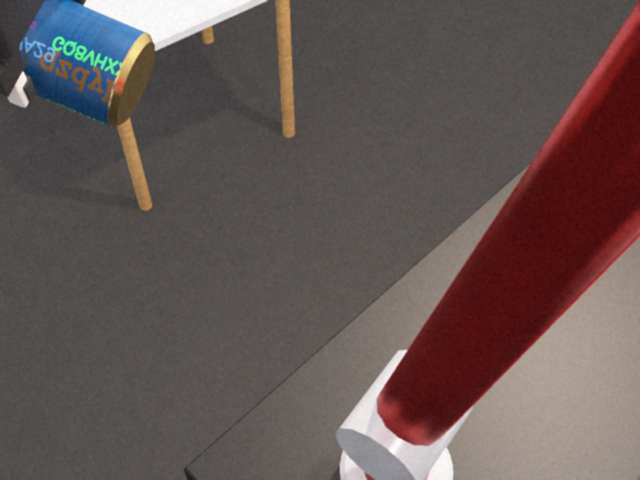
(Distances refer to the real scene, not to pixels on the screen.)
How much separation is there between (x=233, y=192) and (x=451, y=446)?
1.34m

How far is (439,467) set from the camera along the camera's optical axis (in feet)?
2.46

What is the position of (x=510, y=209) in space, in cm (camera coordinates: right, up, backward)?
(8.3, 1.3, -40.2)

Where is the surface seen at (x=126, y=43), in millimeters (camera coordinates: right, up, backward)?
(-121, 123, -576)

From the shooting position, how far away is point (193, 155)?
212.9 cm

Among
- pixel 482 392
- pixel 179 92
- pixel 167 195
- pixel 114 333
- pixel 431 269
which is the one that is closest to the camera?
pixel 482 392

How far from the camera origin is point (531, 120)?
86.02 inches

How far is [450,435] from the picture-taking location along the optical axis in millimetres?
660

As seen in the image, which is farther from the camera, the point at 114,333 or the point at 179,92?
the point at 179,92

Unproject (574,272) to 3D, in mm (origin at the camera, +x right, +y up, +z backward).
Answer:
(109, -14, -392)

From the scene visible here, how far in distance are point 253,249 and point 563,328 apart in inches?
46.39

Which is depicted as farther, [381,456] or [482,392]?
[381,456]

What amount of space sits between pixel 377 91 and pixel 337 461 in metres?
1.56

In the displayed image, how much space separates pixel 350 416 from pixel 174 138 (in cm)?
158.8

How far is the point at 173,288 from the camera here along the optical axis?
192.3 centimetres

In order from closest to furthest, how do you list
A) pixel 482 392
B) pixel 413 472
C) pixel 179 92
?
pixel 482 392 < pixel 413 472 < pixel 179 92

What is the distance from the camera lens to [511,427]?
2.645ft

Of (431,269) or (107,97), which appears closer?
(107,97)

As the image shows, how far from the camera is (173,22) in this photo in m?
1.72

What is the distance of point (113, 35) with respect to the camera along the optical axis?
577 millimetres

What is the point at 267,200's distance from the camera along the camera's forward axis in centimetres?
205.3

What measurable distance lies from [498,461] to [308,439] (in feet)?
0.54

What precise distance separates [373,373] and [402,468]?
20.7 centimetres
